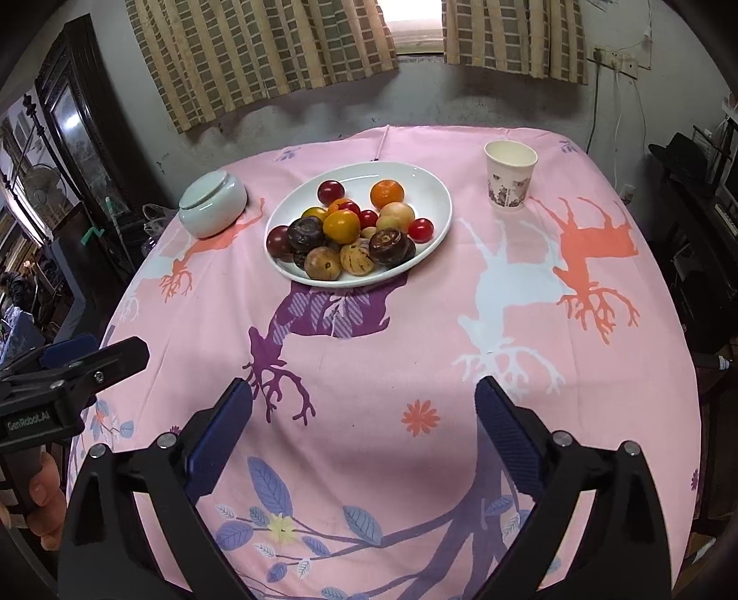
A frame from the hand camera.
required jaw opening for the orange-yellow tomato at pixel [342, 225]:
0.042 m
